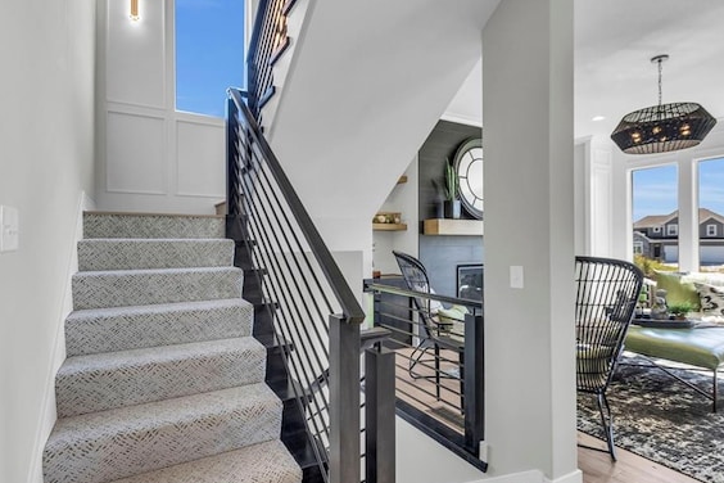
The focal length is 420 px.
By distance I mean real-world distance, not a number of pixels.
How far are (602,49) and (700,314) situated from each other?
3311 mm

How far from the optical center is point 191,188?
4.07 meters

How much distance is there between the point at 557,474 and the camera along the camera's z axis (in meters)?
1.96

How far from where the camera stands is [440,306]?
4.62 m

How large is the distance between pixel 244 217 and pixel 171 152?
173 centimetres

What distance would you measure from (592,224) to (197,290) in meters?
6.17

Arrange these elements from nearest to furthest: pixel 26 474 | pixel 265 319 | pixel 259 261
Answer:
pixel 26 474 < pixel 265 319 < pixel 259 261

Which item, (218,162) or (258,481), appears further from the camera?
(218,162)

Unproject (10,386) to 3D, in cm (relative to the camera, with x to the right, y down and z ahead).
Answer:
(-91, 38, 105)

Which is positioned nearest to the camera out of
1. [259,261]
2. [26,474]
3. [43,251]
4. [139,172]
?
[26,474]

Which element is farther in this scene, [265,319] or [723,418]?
[723,418]

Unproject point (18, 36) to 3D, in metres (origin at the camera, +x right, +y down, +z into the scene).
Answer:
(-1.00, -0.59, 1.17)

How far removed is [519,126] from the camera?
212 centimetres

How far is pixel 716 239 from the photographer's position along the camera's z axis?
571cm

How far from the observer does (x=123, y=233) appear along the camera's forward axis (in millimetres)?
2563

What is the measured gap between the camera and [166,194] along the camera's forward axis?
3928 mm

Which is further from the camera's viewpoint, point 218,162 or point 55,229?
point 218,162

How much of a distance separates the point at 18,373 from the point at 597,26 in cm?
405

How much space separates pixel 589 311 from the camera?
248 centimetres

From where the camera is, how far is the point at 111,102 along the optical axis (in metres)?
3.63

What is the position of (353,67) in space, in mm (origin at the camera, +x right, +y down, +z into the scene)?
(-53, -1045, 2510)

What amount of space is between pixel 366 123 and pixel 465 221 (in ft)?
9.59

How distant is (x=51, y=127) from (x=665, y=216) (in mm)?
7303
